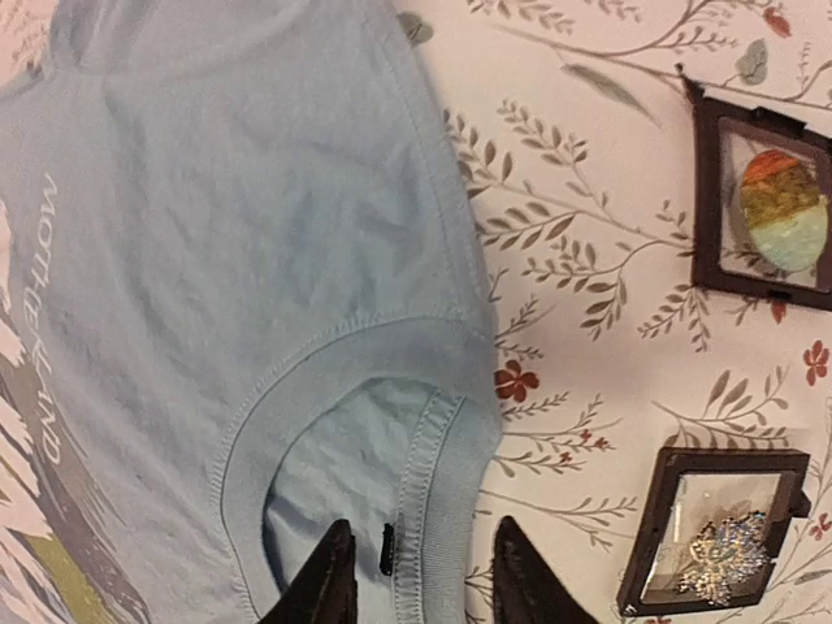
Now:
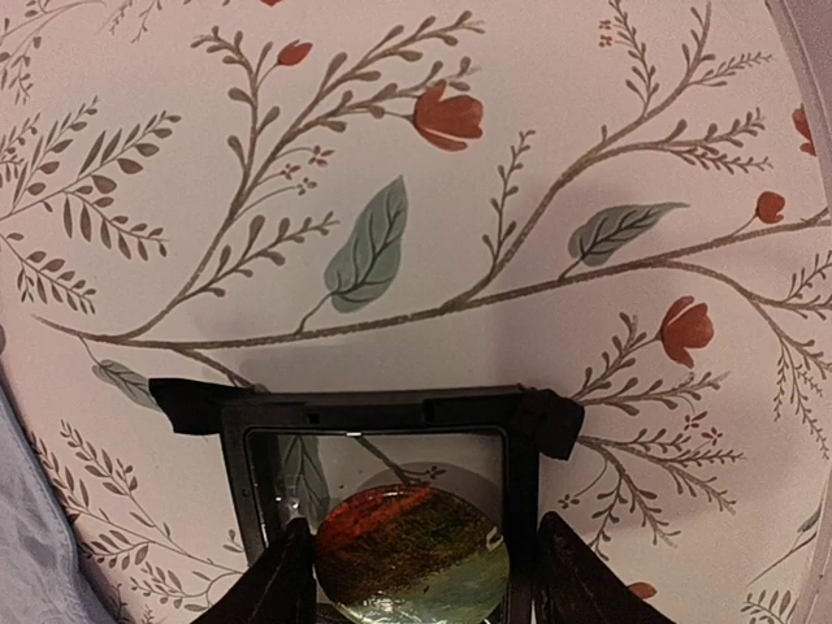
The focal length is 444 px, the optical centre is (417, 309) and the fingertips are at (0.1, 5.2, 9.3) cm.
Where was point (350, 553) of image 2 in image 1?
[764, 185]
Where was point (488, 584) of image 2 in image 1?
[821, 230]
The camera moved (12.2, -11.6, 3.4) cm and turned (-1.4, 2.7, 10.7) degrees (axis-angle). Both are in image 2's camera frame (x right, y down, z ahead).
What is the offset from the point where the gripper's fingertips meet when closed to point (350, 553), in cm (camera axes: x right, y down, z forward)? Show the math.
Match in image 1: (764, 185)
Lens distortion: too large to triangulate
Estimated depth: about 8.2 cm
Right of the camera: about -1.4 cm
Down from the camera: about 5.0 cm
From the fingertips = (right, down, depth) - fingertips = (-1.4, 5.0, 8.2) - (0.1, 5.2, 9.3) = (-1.5, -0.2, -1.1) cm
Between the fingers? yes
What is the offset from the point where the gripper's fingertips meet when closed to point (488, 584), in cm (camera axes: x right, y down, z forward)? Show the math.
Match in image 1: (821, 230)
Lens distortion: too large to triangulate
Estimated depth: about 8.1 cm
Right of the camera: about 1.5 cm
Down from the camera: about 5.8 cm
From the fingertips = (right, down, depth) - fingertips = (1.5, 5.8, 8.1) - (0.1, 5.2, 9.3) = (1.4, 0.6, -1.2) cm
Between the fingers? yes
